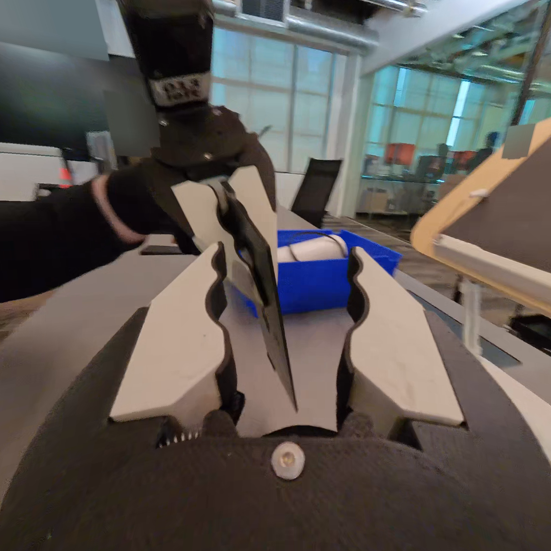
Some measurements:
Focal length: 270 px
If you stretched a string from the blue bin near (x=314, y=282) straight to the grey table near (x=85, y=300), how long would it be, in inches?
Approximately 15.4 in.
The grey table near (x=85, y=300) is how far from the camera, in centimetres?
Approximately 48.4 cm.
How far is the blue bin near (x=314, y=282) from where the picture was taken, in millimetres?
Approximately 457 mm.
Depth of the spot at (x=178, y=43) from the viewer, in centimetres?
Approximately 14.8 cm.
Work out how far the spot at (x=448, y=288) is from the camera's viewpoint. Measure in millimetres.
Approximately 2396 mm.
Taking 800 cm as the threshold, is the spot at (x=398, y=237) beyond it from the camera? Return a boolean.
False
